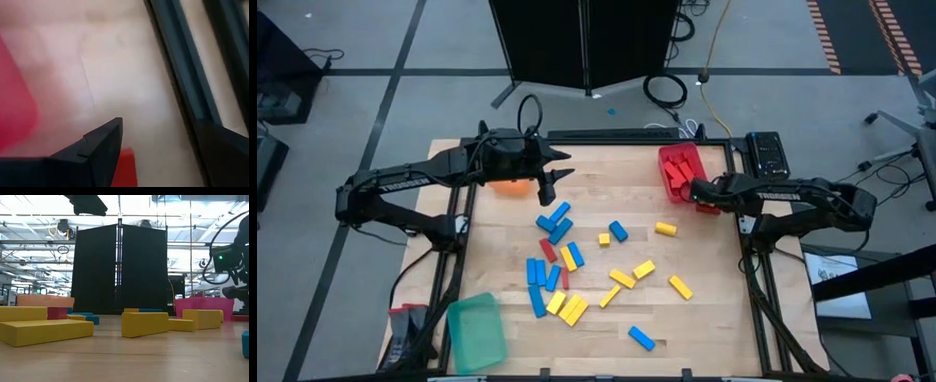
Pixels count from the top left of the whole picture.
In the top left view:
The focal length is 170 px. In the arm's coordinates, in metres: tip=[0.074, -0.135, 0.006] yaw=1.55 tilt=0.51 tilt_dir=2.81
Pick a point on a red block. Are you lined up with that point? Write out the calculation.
Red block: pixel (127, 167)
Where the gripper would land: (152, 121)
Error right in the picture ≈ -0.020 m
Error up in the picture ≈ -0.031 m
Picture right, in the arm's axes = (cos(yaw), sin(yaw)) = (cos(1.55), sin(1.55)) = (0.021, 1.000)
Picture up, in the arm's axes = (-sin(yaw), cos(yaw)) = (-1.000, 0.021)
Move = error right × picture right + error up × picture up = -0.020 × (0.021, 1.000) + (-0.031) × (-1.000, 0.021) = (0.031, -0.021) m
Target = tip + move = (0.074, -0.135) + (0.031, -0.021) = (0.105, -0.156) m
Distance to move = √(0.031² + (-0.021)²) = 0.037 m
Lined up (within 0.02 m)? 0.037 ≥ 0.02, so no
